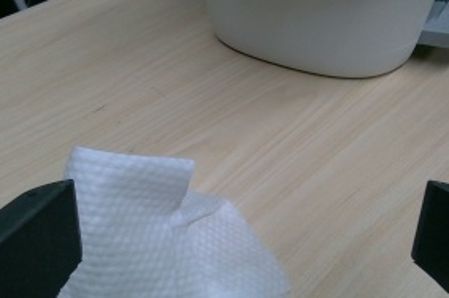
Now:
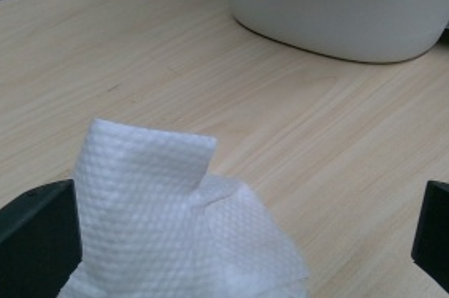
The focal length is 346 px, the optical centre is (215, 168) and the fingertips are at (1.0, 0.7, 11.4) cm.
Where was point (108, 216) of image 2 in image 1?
[91, 240]
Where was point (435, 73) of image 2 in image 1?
[409, 87]
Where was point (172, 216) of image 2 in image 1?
[153, 237]
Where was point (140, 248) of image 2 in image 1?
[123, 269]
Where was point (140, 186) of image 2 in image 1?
[121, 209]
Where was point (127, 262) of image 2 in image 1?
[111, 284]
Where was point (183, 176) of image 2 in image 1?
[163, 198]
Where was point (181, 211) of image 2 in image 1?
[163, 232]
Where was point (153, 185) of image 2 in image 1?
[134, 208]
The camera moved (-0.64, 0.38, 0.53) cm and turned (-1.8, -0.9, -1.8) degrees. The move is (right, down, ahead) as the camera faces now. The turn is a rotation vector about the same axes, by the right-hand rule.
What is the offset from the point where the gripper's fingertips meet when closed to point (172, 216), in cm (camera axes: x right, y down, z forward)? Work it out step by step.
Same point in image 1: (153, 237)
Lens distortion: small
Corrected for the turn = (153, 237) rotated by (1.8, 0.9, 1.8) degrees = (157, 224)
Parallax in x = 157 - 172 = -15 px
Pixels from centre = 157 - 215 = -58 px
Depth = (focal length · move right - pixels from centre · move ahead) / parallax = (346 · (-0.64) - (-58) · 0.53) / (-15) = (-221.44 - (-30.74)) / (-15) = -190.7 / (-15) = 12.7 cm
Right of the camera = (x - centre x) · depth / focal length = (172 - 215) · 12.7 / 346 = -1.6 cm
Down from the camera = (y - centre y) · depth / focal length = (216 - 168) · 12.7 / 346 = 1.8 cm
From the fingertips = (right, down, depth) - fingertips = (-1.6, 1.8, 12.7) - (1.0, 0.7, 11.4) = (-2.6, 1.1, 1.3) cm
Between the fingers? maybe
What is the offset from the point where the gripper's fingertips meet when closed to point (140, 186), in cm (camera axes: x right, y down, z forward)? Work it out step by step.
Same point in image 1: (121, 209)
Lens distortion: small
Corrected for the turn = (121, 209) rotated by (1.8, 0.9, 1.8) degrees = (126, 195)
Parallax in x = 126 - 140 = -14 px
Pixels from centre = 126 - 215 = -89 px
Depth = (focal length · move right - pixels from centre · move ahead) / parallax = (346 · (-0.64) - (-89) · 0.53) / (-14) = (-221.44 - (-47.17)) / (-14) = -174.27 / (-14) = 12.4 cm
Right of the camera = (x - centre x) · depth / focal length = (140 - 215) · 12.4 / 346 = -2.7 cm
Down from the camera = (y - centre y) · depth / focal length = (186 - 168) · 12.4 / 346 = 0.6 cm
From the fingertips = (right, down, depth) - fingertips = (-2.7, 0.6, 12.4) - (1.0, 0.7, 11.4) = (-3.7, -0.1, 1.0) cm
Between the fingers? maybe
